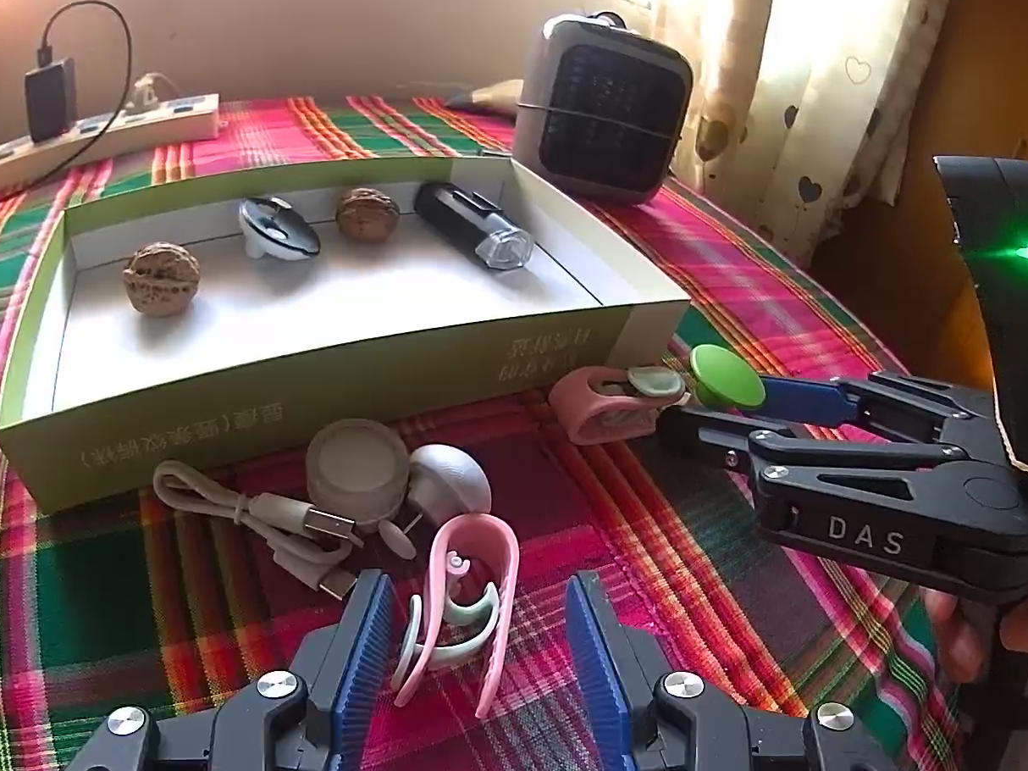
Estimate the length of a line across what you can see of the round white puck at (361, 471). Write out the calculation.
Actual span ≈ 2.8 cm
Edges: (307, 447), (405, 491)
Apparent span = √((405 - 307)² + (491 - 447)²) = 107 px
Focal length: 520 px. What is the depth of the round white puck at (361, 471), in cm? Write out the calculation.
Distance from the camera = focal length × actual span / apparent span = 520 × 2.8 / 107 = 13.6 cm
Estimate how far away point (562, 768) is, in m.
0.107
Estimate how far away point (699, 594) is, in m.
0.146
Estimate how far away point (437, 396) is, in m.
0.163
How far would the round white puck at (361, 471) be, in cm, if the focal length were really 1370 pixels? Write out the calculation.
Distance from the camera = focal length × actual span / apparent span = 1370 × 2.8 / 107 = 35.9 cm
